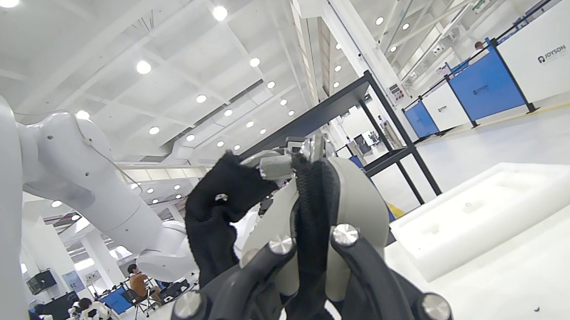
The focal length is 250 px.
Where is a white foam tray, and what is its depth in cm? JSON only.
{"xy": [471, 218], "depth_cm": 40.9}
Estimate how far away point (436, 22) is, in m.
5.89
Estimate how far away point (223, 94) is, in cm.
605.6
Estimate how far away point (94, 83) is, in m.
3.92
